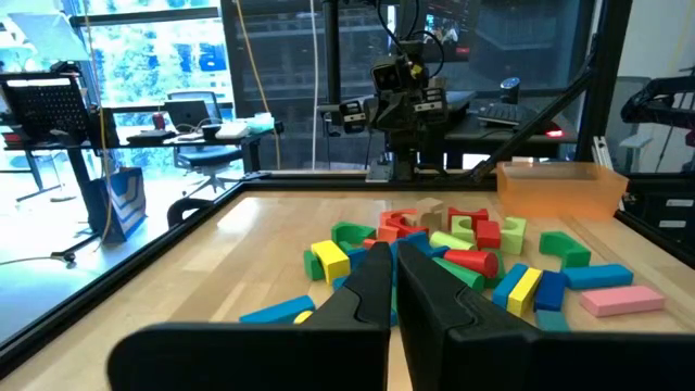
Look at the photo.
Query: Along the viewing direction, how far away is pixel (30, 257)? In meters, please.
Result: Approx. 2.509 meters.
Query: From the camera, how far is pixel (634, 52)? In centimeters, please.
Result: Approx. 211.6 centimeters.
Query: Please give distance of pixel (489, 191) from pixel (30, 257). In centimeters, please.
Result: Approx. 317.8 centimeters.
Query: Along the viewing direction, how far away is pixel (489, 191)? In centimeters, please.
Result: Approx. 71.9 centimeters.
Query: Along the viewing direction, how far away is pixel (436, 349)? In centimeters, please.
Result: Approx. 6.6 centimeters.
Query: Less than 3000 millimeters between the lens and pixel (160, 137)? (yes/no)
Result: Yes.
